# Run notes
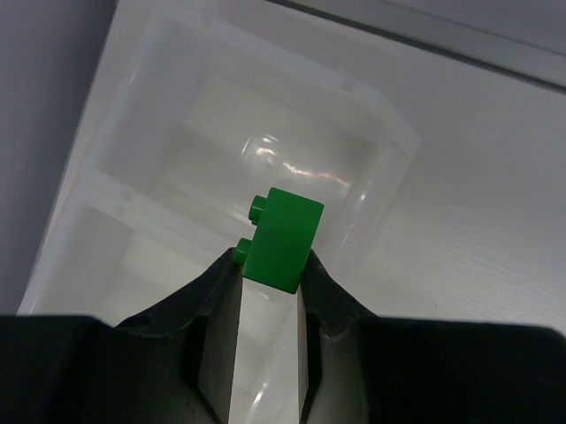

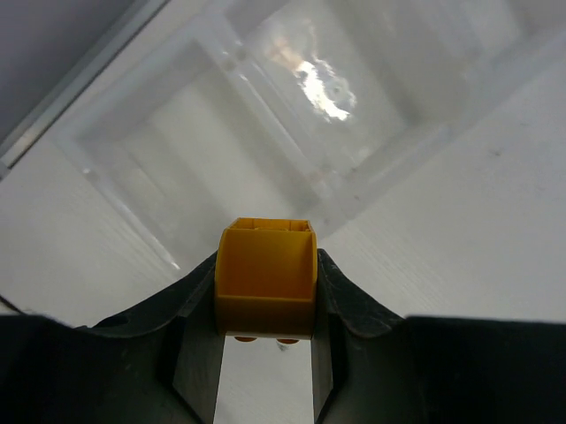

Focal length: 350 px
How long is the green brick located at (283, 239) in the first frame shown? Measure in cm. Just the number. 3.4
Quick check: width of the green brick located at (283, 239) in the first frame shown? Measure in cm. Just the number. 2.1
